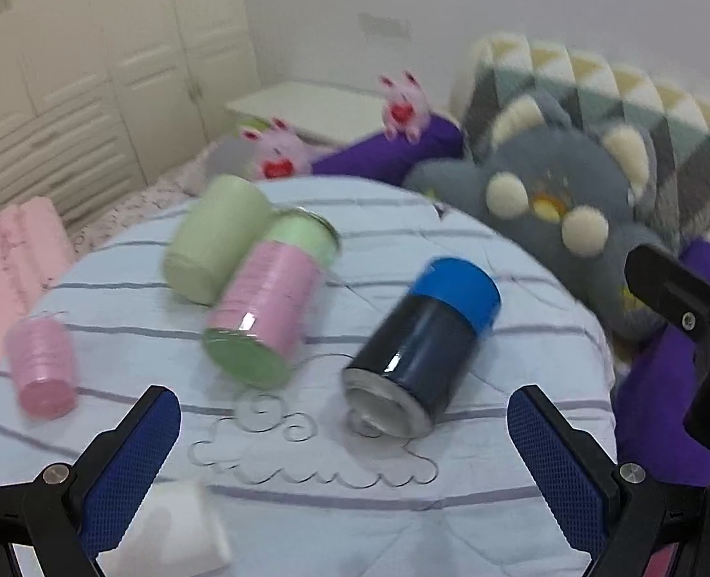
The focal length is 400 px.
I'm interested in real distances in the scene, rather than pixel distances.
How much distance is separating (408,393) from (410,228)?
0.732 ft

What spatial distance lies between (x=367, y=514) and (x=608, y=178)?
0.718 metres

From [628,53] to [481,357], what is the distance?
0.960 meters

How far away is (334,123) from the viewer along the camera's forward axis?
4.101ft

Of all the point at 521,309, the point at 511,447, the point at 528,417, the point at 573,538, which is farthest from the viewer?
the point at 521,309

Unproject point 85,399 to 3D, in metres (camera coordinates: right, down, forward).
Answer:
(-0.222, 0.095, 0.265)

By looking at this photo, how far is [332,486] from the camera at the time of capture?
217 mm

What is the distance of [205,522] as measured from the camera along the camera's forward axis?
0.522ft

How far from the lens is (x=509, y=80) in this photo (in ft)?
2.663

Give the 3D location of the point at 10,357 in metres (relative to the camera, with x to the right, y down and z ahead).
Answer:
(-0.283, 0.061, 0.232)

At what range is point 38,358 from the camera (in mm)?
238

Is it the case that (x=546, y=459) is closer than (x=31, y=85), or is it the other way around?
(x=546, y=459)

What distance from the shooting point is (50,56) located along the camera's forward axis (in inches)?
43.76

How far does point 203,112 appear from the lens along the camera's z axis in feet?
5.932

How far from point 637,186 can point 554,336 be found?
55.9cm

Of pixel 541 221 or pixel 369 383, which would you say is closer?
pixel 369 383

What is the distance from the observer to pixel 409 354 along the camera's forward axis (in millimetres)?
216

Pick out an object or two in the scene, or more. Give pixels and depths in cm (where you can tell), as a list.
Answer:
- white paper cup (170, 540): 14.9 cm
- blue band (459, 293)
